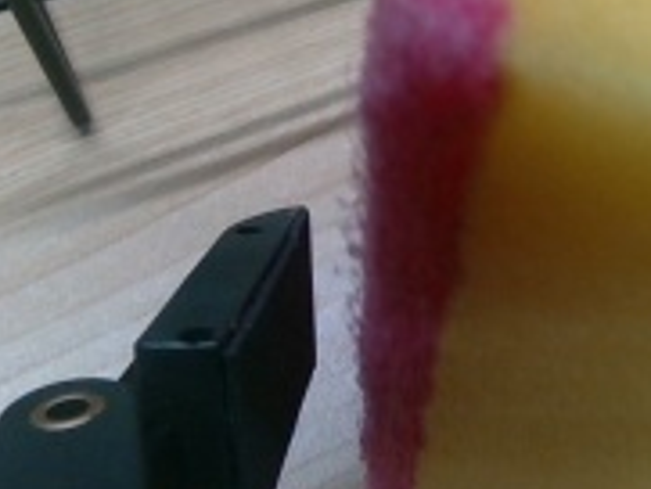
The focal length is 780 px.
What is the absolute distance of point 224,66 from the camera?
181mm

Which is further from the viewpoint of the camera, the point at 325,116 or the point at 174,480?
the point at 325,116

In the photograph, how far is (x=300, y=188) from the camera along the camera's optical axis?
0.162 m

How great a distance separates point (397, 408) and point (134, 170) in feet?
0.383

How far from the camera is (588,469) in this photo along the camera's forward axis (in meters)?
0.066

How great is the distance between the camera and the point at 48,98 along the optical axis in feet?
0.581

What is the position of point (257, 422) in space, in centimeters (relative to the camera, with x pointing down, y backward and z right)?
(1.8, -8.0, -0.6)

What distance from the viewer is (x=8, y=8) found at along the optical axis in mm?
142

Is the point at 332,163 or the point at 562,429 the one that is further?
the point at 332,163

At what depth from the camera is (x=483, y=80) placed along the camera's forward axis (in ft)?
0.100

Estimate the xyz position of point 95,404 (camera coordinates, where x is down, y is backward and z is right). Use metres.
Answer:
(0.014, -0.070, -0.019)

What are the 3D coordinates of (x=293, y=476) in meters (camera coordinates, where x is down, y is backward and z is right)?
(0.038, -0.132, -0.005)

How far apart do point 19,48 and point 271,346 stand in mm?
131

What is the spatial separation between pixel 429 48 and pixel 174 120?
14.8 cm

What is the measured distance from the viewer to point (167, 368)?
0.073 meters

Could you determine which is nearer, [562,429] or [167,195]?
[562,429]

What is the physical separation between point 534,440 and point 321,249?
0.314 feet

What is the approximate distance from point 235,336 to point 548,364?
0.110 ft

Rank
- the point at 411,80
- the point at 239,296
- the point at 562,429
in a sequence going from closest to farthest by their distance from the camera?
the point at 411,80, the point at 562,429, the point at 239,296

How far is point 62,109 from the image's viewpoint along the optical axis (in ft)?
0.575

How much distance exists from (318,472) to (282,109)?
80 millimetres

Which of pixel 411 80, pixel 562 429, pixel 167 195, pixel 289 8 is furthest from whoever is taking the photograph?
pixel 289 8

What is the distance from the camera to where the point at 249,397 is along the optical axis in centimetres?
7.6
